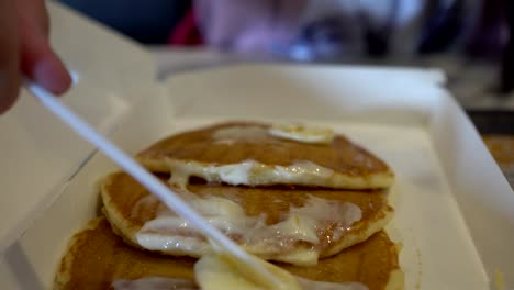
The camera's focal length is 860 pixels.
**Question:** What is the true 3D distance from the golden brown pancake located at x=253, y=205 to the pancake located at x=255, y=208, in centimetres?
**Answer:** Approximately 0.2 cm

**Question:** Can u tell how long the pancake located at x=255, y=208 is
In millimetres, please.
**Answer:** Approximately 119 mm

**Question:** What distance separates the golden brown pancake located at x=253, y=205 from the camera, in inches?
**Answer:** Approximately 14.6 in

